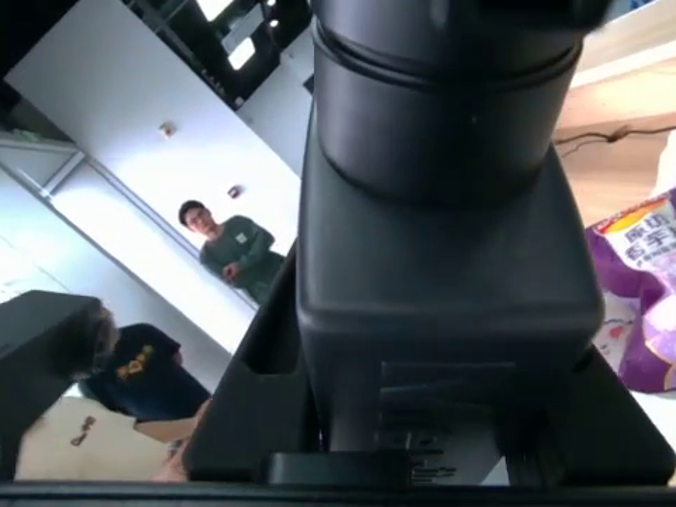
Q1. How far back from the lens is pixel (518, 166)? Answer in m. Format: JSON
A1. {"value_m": 0.059}

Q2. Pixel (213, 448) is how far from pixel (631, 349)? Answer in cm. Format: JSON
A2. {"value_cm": 41.0}

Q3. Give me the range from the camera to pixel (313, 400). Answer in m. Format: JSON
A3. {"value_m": 0.078}

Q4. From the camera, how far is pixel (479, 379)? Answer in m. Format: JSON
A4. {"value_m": 0.064}

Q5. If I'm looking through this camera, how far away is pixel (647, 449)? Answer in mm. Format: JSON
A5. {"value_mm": 67}

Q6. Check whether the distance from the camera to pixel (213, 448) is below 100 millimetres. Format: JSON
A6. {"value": true}

